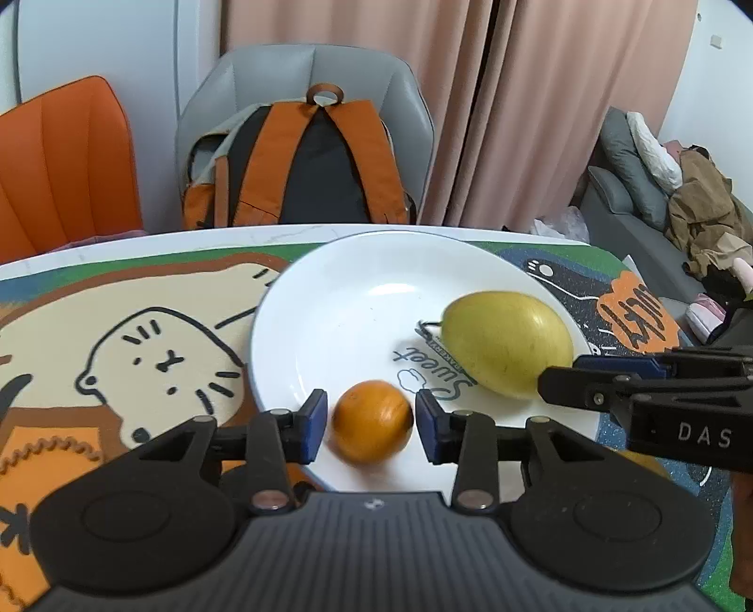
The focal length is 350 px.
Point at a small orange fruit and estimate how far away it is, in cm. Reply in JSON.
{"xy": [372, 422], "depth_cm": 13.8}
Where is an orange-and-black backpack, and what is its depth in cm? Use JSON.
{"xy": [306, 165], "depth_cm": 50.4}
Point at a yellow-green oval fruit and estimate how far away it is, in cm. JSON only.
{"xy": [506, 344], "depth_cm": 17.2}
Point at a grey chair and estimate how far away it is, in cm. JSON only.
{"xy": [306, 71], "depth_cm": 56.6}
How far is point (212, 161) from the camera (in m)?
0.490
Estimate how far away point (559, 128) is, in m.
1.384
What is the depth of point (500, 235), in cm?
37.1
